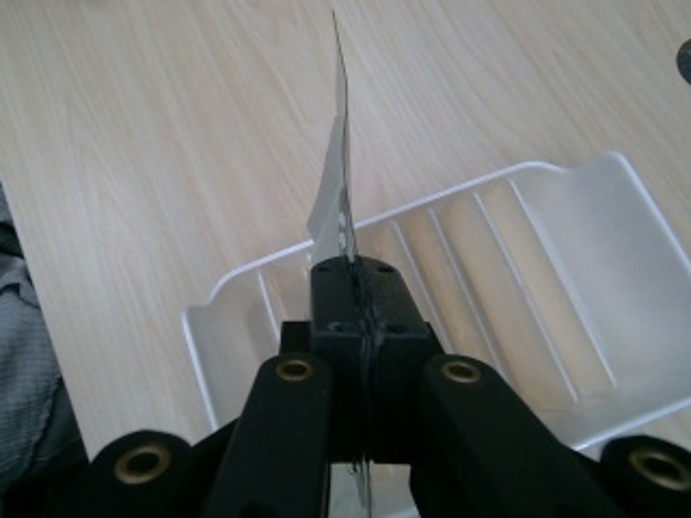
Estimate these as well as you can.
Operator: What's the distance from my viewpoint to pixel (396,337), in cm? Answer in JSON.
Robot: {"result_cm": 7.8}
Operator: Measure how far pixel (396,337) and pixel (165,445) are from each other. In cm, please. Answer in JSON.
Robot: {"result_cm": 3.9}
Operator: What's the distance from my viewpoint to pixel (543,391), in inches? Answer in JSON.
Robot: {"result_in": 11.5}
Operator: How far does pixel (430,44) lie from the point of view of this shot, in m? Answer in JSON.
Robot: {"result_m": 0.367}
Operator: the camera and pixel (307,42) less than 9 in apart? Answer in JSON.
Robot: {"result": false}
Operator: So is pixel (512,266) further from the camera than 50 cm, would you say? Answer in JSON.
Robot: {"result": false}
